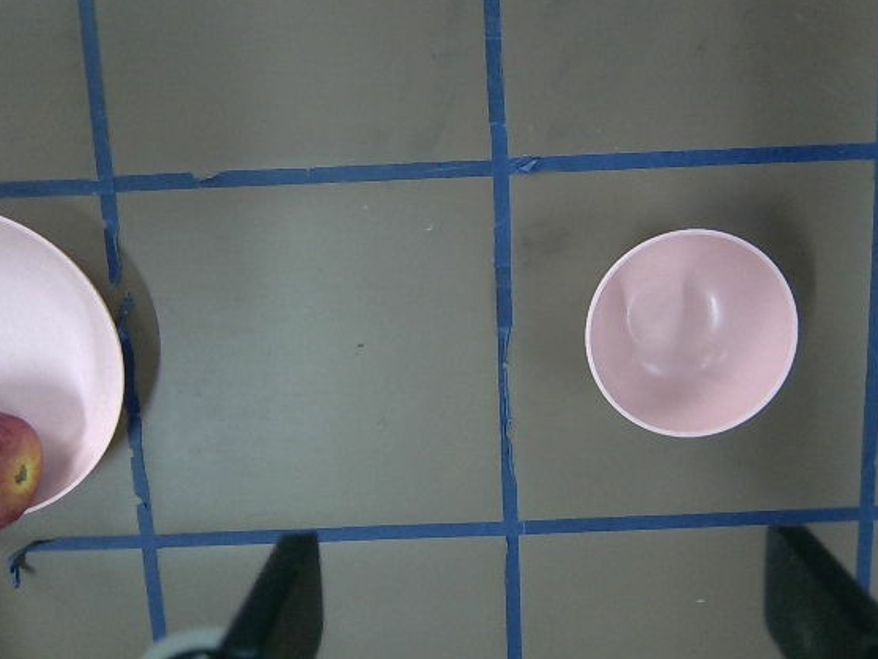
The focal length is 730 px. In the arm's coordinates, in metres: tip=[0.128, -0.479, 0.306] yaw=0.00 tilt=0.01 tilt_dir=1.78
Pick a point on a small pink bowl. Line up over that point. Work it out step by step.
Small pink bowl: at (692, 327)
Where the gripper would land: (509, 331)
Error right in the image ≈ 0.114 m
Error up in the image ≈ 0.001 m
Image right, in the arm's axes = (cos(yaw), sin(yaw)) = (cos(0.00), sin(0.00)) = (1.000, 0.000)
Image up, in the arm's axes = (-sin(yaw), cos(yaw)) = (0.000, 1.000)
Move = error right * image right + error up * image up = 0.114 * (1.000, 0.000) + 0.001 * (0.000, 1.000) = (0.114, 0.001) m
Target = tip + move = (0.128, -0.479) + (0.114, 0.001) = (0.242, -0.478) m
Distance to move = sqrt(0.114^2 + 0.001^2) = 0.114 m
Lined up before the move (within 0.02 m)? 0.114 >= 0.02, so no
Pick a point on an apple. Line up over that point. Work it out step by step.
Apple: at (10, 450)
Where the gripper would land: (509, 331)
Error right in the image ≈ -0.290 m
Error up in the image ≈ -0.055 m
Image right, in the arm's axes = (cos(yaw), sin(yaw)) = (cos(0.00), sin(0.00)) = (1.000, 0.000)
Image up, in the arm's axes = (-sin(yaw), cos(yaw)) = (0.000, 1.000)
Move = error right * image right + error up * image up = -0.290 * (1.000, 0.000) + (-0.055) * (0.000, 1.000) = (-0.290, -0.055) m
Target = tip + move = (0.128, -0.479) + (-0.290, -0.055) = (-0.162, -0.534) m
Distance to move = sqrt((-0.290)^2 + (-0.055)^2) = 0.295 m
Lined up before the move (within 0.02 m)? 0.295 >= 0.02, so no
